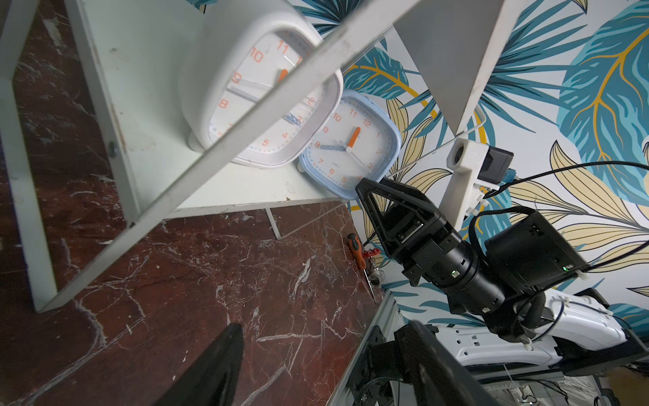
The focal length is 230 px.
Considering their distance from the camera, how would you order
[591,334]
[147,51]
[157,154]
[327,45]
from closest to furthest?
1. [327,45]
2. [157,154]
3. [147,51]
4. [591,334]

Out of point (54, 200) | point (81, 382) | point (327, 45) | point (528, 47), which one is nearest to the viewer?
point (327, 45)

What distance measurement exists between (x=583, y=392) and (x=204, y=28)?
0.988 meters

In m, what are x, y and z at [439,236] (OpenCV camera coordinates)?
(0.113, 0.031, 0.221)

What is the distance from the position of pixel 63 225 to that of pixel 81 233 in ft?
0.044

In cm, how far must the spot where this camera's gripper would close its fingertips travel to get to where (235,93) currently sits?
12.5

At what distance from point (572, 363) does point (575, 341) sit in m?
0.064

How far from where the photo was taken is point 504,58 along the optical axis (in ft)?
2.019

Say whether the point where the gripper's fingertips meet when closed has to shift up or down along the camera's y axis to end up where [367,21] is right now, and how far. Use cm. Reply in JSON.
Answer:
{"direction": "up", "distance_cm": 9.4}

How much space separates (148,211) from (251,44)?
0.087m

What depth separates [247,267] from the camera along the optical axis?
34.2 centimetres

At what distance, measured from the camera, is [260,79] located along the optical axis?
5.23 inches

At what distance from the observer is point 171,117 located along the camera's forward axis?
140 mm

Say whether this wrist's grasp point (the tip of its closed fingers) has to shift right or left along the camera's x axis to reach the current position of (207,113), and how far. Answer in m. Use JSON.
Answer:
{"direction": "left", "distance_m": 0.063}

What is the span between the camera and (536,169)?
0.594 metres

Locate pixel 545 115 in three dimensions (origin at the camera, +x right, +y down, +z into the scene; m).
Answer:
(0.567, -0.207, 0.582)

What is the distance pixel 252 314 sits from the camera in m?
0.316

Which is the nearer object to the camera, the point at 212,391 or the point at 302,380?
the point at 212,391

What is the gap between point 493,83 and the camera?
629 mm

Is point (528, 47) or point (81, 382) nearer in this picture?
point (81, 382)

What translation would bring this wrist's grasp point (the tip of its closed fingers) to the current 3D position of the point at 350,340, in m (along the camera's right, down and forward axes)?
(0.054, 0.221, 0.381)

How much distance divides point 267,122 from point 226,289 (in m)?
0.281

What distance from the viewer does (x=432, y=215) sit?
217 mm

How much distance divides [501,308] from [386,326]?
0.438 metres

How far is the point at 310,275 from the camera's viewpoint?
46.3 centimetres

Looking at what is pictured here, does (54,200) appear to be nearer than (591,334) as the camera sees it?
Yes

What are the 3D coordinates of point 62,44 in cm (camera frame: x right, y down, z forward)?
(-30.3, -17.1, 26.3)
